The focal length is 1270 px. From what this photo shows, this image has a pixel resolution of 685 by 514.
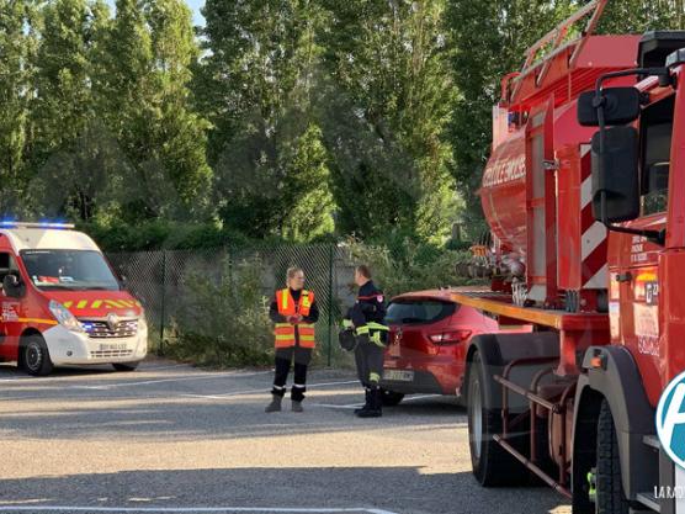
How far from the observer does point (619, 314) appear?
6.62 meters

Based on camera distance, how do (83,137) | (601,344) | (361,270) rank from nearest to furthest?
(601,344), (361,270), (83,137)

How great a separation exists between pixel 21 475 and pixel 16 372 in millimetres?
11063

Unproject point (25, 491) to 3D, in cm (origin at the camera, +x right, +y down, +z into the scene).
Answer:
(-232, 171, 918)

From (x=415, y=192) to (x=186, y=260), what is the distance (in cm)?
620

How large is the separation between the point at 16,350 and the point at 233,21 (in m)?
15.3

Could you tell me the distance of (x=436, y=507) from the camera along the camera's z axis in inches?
341

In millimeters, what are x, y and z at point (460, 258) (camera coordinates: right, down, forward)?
(1870, 20, 20273)

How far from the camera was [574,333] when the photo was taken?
742 cm

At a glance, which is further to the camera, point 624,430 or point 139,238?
point 139,238

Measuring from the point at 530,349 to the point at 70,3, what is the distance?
35.7 metres

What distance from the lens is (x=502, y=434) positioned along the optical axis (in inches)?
359

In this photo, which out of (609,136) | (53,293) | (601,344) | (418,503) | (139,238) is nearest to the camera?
(609,136)

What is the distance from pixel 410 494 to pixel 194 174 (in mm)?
29144

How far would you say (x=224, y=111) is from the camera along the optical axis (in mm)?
33843

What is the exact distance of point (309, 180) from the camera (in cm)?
3334

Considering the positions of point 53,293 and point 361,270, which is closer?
point 361,270

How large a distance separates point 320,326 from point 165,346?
12.0 ft

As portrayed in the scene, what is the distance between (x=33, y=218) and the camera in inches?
1507

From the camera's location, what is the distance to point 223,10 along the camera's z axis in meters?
33.5

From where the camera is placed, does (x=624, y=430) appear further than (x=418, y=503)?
No

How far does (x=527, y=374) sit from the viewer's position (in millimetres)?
8734

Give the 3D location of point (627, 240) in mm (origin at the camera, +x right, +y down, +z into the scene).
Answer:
(1452, -82, 6525)
